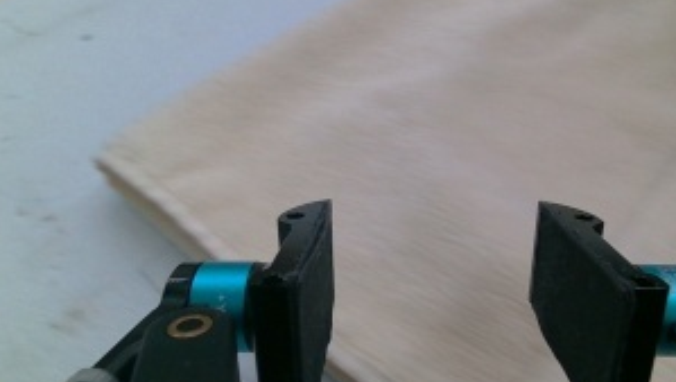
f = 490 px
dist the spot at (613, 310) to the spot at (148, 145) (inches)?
Roughly 8.4in.
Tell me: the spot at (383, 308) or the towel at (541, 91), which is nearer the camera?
Going with the spot at (383, 308).
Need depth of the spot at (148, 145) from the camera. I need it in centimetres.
It's roughly 23.7cm from the lens.
